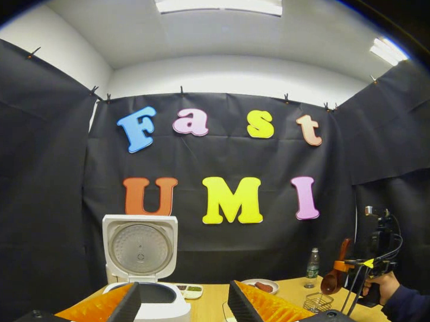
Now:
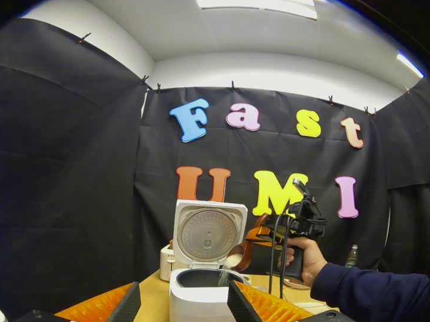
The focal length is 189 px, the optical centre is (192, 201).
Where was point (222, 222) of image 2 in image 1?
[152, 236]
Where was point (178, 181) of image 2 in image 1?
[125, 193]
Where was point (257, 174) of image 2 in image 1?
[205, 181]
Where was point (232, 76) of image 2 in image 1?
[184, 81]
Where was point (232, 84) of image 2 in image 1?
[181, 89]
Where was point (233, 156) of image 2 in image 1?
[180, 164]
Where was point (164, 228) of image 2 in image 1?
hidden
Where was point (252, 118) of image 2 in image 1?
[200, 123]
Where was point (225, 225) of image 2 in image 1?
[155, 238]
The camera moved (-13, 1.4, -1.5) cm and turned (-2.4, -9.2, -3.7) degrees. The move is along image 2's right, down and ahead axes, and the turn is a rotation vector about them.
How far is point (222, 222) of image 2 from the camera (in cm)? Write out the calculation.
Same point in image 1: (152, 236)
Lens distortion: too large to triangulate
Depth ~ 57.3 cm
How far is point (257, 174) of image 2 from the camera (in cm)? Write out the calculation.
Same point in image 1: (205, 181)
Lens distortion: too large to triangulate
Depth ~ 106.3 cm
